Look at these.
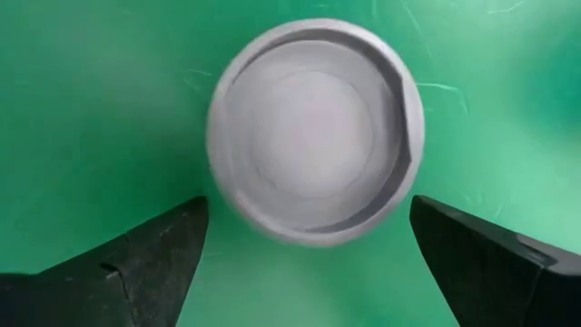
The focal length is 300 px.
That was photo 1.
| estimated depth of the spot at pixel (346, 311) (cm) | 12.8 |
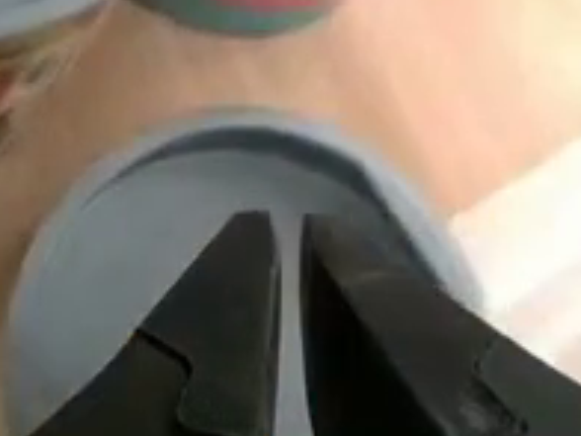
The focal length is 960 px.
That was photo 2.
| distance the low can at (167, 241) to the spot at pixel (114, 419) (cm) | 8.0 |
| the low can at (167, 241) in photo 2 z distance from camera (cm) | 14.3 |
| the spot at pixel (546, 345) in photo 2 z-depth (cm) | 18.4 |
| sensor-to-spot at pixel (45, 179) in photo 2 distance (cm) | 15.0 |
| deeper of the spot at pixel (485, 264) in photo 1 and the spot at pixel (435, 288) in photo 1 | spot at pixel (435, 288) in photo 1 |
